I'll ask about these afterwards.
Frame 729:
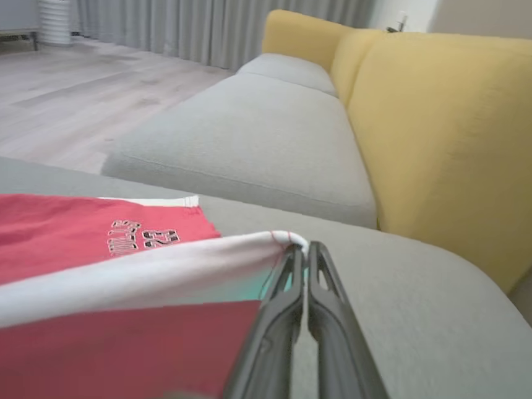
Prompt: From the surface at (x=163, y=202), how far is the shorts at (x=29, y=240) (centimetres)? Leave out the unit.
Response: 13.7

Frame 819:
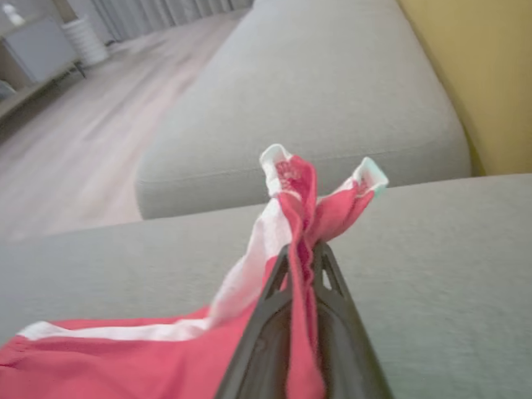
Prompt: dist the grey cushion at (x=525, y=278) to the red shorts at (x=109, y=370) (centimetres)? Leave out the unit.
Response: 28.4

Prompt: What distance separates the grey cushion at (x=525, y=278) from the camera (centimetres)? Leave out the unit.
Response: 19.3

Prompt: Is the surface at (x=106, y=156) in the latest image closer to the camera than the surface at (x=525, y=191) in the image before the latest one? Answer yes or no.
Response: No.

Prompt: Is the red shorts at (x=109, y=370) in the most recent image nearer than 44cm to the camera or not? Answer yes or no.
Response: Yes.

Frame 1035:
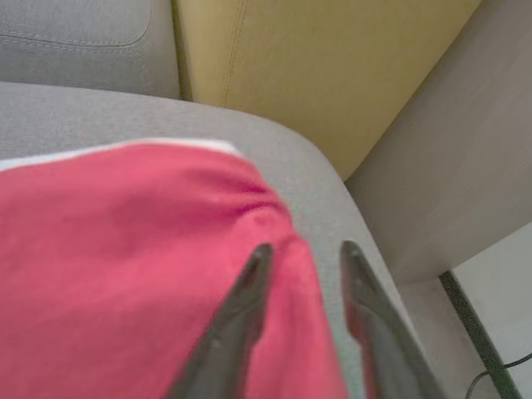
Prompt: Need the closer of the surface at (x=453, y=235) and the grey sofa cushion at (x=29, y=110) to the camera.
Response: grey sofa cushion at (x=29, y=110)

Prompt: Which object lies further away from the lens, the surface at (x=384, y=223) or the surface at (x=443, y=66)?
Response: surface at (x=384, y=223)

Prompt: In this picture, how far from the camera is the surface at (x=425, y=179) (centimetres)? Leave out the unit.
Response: 46.2

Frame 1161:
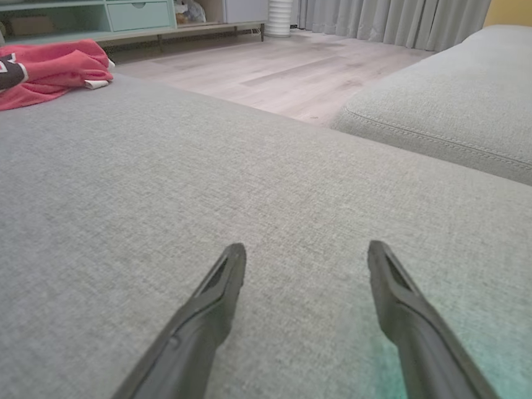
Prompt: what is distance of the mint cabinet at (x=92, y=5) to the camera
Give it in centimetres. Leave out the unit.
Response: 176.3

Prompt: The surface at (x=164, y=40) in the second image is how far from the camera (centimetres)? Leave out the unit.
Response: 298.1

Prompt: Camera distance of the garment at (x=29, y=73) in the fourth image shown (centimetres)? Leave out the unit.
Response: 28.8

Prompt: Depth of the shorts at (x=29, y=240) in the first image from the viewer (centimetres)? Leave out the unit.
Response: 28.4

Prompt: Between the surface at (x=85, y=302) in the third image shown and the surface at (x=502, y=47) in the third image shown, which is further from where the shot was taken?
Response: surface at (x=502, y=47) in the third image shown

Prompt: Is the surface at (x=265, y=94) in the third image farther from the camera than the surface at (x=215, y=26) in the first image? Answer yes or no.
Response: No.

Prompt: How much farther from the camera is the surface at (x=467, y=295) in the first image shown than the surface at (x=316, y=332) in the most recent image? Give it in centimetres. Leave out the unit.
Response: 25.6

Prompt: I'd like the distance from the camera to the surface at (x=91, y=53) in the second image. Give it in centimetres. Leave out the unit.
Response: 292.0

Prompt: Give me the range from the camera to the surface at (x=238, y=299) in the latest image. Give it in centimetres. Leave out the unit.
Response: 10.4

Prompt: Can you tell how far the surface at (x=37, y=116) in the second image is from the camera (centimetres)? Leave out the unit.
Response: 235.0

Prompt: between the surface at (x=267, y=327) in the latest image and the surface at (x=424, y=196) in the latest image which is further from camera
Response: surface at (x=424, y=196) in the latest image

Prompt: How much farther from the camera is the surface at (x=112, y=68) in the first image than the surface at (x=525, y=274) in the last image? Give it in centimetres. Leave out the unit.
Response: 247.1

